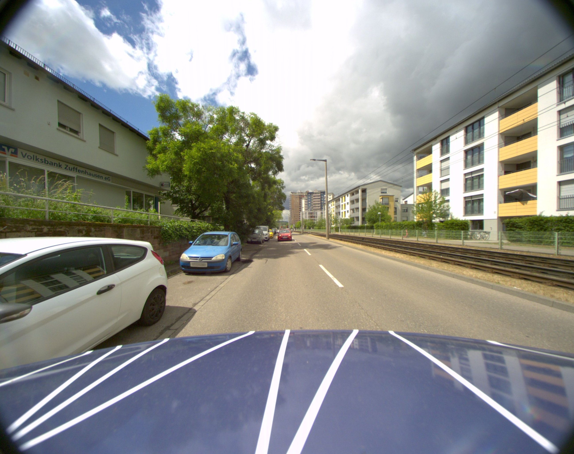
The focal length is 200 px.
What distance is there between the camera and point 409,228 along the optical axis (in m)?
29.0

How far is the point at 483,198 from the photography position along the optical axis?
71.5ft

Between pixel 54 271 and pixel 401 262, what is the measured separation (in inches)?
360

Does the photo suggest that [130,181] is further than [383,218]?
No

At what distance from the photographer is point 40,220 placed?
4.07m

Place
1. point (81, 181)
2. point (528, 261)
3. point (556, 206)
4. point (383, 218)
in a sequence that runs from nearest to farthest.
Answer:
point (528, 261), point (81, 181), point (556, 206), point (383, 218)

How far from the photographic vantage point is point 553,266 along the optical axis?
7.51 m

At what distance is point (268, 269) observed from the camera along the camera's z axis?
27.0ft

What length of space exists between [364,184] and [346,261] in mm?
54543

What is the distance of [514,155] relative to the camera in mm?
18576

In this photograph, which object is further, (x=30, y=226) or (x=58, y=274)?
(x=30, y=226)

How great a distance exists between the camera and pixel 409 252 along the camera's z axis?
42.0 feet

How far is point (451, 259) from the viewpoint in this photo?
1029cm

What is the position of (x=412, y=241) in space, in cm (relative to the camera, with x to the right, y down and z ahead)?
(1248, 122, 2017)

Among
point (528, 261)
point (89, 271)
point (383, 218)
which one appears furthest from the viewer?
point (383, 218)

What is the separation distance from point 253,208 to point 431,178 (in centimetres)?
2822

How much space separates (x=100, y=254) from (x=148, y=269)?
0.80 meters

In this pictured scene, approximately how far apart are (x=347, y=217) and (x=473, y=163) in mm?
40063

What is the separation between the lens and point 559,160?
1566 centimetres

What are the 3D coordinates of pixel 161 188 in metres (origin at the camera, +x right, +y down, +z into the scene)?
(-10.23, -3.27, 16.23)

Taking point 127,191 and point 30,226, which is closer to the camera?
point 30,226

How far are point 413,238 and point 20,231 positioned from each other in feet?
92.3

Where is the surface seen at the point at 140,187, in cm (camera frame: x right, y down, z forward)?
(-1114, -311, 1522)
